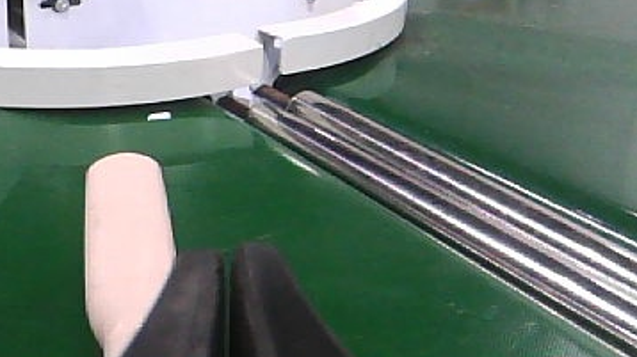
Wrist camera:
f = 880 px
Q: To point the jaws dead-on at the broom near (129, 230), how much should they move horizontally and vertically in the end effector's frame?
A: left: 1.5 in; down: 4.7 in
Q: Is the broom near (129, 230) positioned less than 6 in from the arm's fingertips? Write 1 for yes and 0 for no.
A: 0
